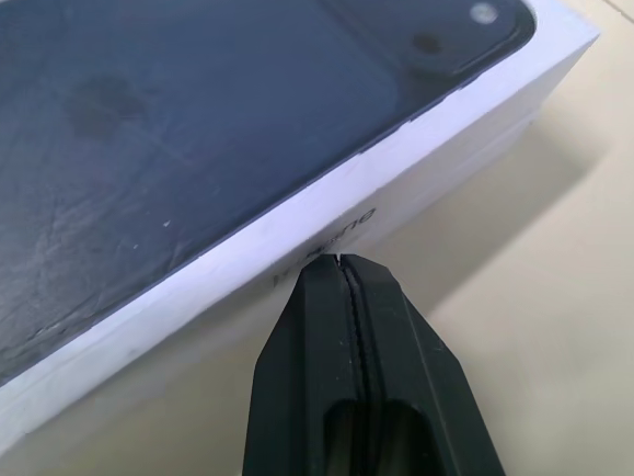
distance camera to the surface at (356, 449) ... 0.062 m
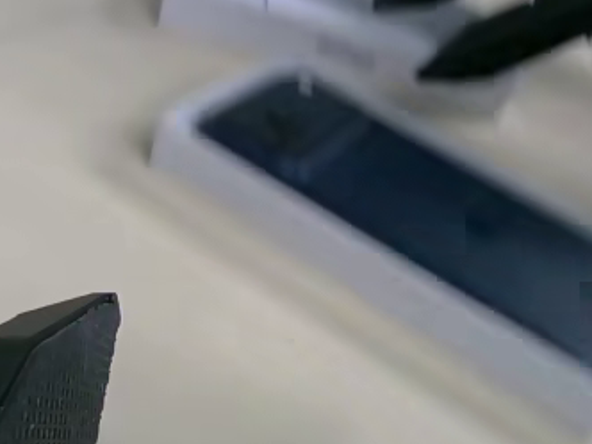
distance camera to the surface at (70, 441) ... 0.081 m
